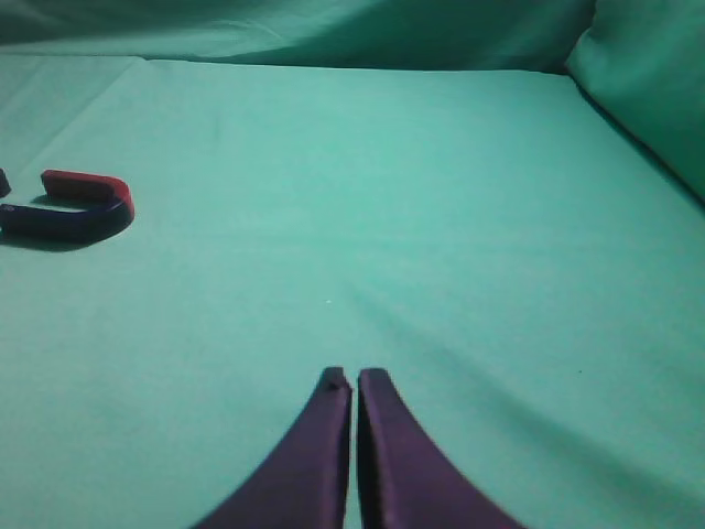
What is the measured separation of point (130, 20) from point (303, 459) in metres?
0.661

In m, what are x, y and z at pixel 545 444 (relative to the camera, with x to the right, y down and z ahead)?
(0.088, 0.092, 0.251)

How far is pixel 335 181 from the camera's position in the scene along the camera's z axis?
1.393ft

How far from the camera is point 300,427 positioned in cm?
8.8

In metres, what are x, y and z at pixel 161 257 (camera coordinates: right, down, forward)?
(-0.122, 0.008, 0.343)

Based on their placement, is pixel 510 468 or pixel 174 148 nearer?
pixel 510 468

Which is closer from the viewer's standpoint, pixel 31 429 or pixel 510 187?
pixel 31 429

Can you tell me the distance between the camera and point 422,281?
1.102 feet

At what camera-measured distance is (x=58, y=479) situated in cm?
22.6

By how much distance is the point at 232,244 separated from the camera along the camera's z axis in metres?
0.357

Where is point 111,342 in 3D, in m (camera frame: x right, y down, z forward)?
(-0.128, 0.051, 0.286)

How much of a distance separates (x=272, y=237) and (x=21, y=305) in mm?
149

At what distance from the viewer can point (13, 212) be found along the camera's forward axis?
0.336 meters

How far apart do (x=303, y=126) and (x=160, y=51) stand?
24.5cm

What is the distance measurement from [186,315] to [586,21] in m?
0.543

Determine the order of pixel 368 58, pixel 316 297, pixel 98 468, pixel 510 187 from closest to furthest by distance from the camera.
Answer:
pixel 98 468
pixel 316 297
pixel 510 187
pixel 368 58

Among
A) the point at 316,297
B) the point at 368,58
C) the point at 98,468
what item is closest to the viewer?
the point at 98,468

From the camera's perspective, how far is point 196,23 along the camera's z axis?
62.3 cm

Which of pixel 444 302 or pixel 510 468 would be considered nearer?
pixel 510 468

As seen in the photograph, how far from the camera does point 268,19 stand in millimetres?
615

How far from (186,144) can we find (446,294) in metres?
0.266

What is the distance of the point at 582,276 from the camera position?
0.346 meters

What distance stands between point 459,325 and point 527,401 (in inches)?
2.20
